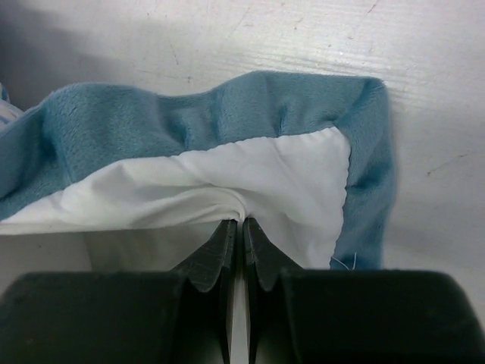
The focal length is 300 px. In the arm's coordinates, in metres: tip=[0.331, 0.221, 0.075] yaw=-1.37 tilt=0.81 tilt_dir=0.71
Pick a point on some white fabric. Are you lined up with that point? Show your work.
White fabric: pixel (285, 181)
Going straight down, the gripper lands at: (238, 216)
Error right in the picture ≈ 0.018 m
Error up in the picture ≈ 0.017 m
Picture right, in the arm's axes = (cos(yaw), sin(yaw)) = (cos(-1.37), sin(-1.37)) = (0.199, -0.980)
Picture up, in the arm's axes = (-sin(yaw), cos(yaw)) = (0.980, 0.199)
Move = error right × picture right + error up × picture up = 0.018 × (0.199, -0.980) + 0.017 × (0.980, 0.199) = (0.020, -0.014) m
Target = tip + move = (0.331, 0.221) + (0.020, -0.014) = (0.351, 0.207) m
Distance to move = √(0.020² + (-0.014)²) = 0.024 m
Lined up (within 0.02 m)? 0.024 ≥ 0.02, so no
